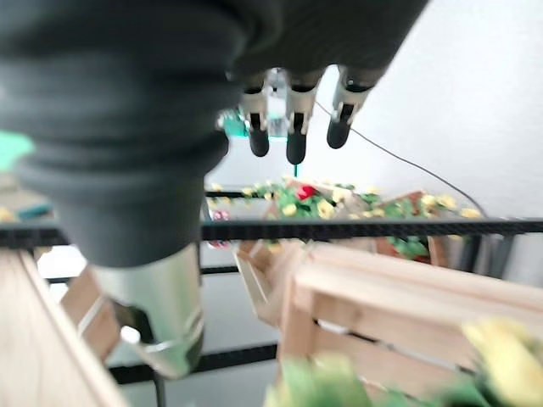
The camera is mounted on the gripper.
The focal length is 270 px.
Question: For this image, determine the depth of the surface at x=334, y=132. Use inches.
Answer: 6.9 inches

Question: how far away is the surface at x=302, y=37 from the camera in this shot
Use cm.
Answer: 7.6 centimetres

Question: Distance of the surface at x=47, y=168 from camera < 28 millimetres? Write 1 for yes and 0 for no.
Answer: 0

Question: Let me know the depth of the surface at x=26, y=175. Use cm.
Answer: 6.1 centimetres

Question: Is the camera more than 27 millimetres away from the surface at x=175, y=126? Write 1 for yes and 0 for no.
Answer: 1

